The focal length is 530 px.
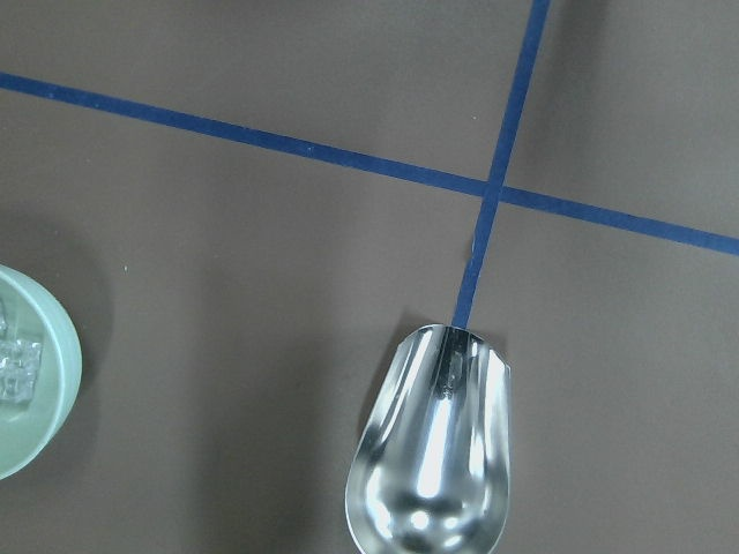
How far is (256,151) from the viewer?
33.9 centimetres

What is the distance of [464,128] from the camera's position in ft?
1.090

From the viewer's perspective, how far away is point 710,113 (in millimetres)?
325

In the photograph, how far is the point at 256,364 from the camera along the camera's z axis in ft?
1.155

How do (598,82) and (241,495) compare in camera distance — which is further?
(241,495)

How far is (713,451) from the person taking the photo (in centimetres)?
34.5

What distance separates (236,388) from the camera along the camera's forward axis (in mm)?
354

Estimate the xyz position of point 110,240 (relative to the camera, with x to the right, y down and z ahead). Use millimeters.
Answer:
(-170, -23, 348)

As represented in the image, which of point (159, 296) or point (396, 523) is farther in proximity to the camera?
point (159, 296)

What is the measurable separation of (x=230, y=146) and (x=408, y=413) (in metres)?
0.202

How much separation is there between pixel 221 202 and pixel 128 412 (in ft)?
0.508

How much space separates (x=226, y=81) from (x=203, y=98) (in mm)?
18

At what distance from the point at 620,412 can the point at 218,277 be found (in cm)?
27.5

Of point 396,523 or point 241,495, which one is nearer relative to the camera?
point 396,523

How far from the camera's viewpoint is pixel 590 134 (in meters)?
0.330

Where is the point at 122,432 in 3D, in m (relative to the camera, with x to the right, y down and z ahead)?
(-0.167, 0.106, 0.360)

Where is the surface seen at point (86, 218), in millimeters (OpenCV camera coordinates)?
(-185, -37, 347)

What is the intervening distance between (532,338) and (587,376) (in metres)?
0.043

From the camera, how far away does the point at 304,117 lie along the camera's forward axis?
336 millimetres

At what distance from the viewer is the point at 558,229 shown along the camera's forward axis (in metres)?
0.336

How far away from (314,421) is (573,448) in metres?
0.170
